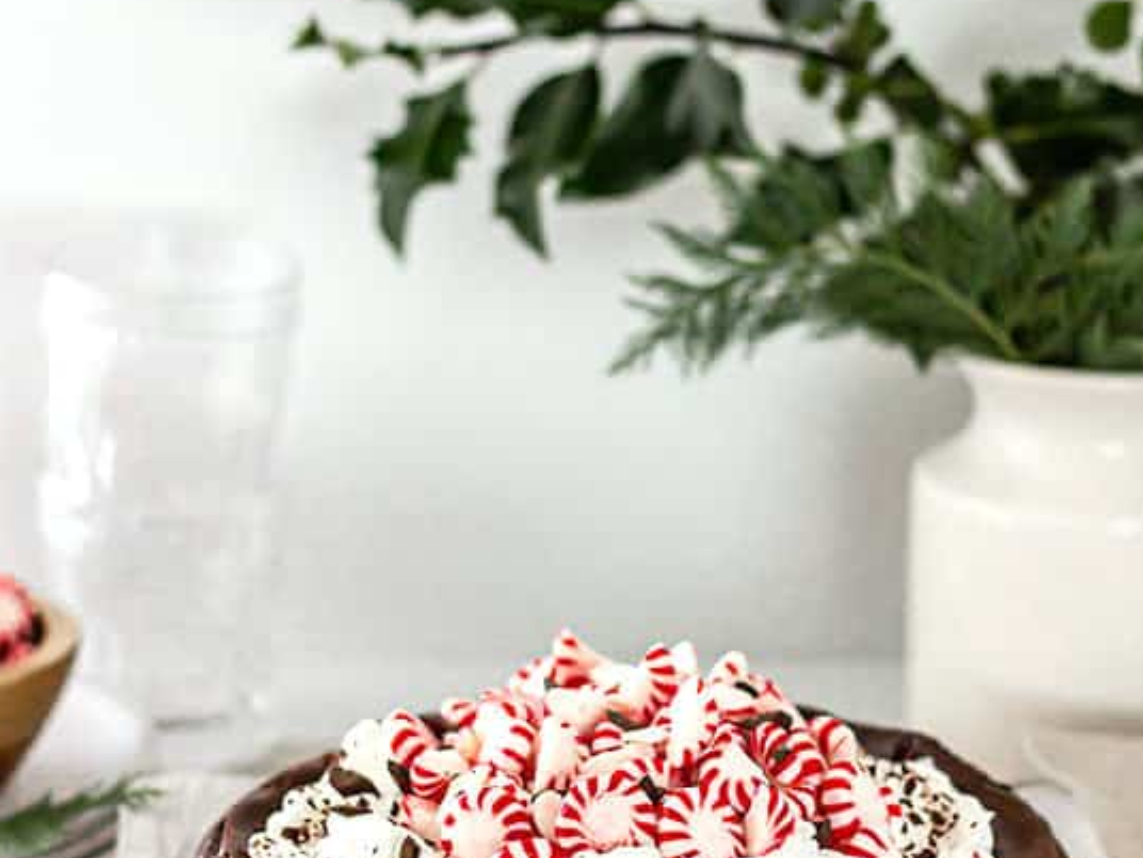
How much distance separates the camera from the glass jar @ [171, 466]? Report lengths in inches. 52.6 in, roughly.
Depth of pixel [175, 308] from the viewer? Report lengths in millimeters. Maybe 1334 mm.
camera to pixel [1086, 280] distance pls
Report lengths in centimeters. About 124.9 cm.
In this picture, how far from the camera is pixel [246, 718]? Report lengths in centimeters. 135.8 cm, roughly.
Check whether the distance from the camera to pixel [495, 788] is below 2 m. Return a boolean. True
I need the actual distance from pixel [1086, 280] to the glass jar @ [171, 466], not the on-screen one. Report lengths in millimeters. I'd say 312 mm.
